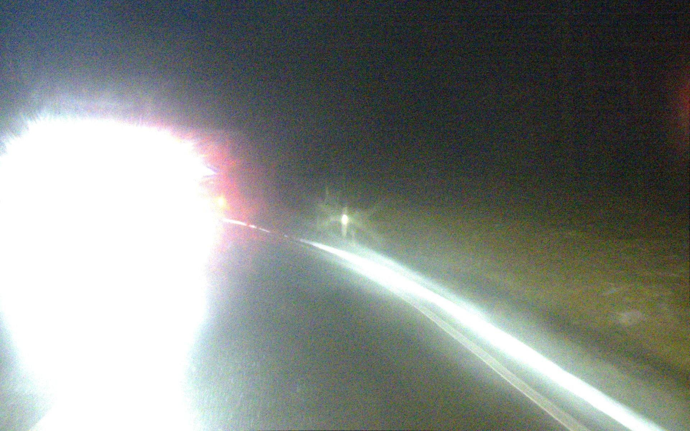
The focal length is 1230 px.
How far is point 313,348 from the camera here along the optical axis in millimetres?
12460

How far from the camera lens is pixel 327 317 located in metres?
15.5

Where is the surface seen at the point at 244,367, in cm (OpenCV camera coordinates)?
(-88, 139, 1107)

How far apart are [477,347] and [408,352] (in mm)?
765

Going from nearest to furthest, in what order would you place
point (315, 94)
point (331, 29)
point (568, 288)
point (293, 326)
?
point (293, 326) → point (568, 288) → point (331, 29) → point (315, 94)

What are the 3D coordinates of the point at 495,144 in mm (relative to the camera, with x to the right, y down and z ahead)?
(3929, -1699, 31769)

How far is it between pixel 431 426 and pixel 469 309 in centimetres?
716

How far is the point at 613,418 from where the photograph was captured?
8.51 meters

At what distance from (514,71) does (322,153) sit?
3011 cm

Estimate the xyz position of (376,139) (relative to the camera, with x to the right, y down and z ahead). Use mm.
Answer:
(1395, -2923, 50673)

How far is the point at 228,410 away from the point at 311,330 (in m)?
5.15

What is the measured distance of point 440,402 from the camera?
961 centimetres

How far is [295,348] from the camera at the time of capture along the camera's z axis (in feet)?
41.0

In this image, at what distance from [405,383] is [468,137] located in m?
24.7

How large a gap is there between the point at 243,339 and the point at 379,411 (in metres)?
4.99

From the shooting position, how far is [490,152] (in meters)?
32.6

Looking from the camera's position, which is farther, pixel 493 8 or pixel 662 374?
pixel 493 8

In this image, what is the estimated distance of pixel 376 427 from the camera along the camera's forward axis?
27.0ft

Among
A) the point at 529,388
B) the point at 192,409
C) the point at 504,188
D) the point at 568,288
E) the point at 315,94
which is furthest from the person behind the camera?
the point at 315,94

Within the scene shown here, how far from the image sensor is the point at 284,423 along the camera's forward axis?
832cm

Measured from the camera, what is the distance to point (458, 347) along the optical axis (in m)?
12.8

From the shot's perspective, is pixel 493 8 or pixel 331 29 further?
pixel 331 29

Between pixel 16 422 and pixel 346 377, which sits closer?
pixel 16 422
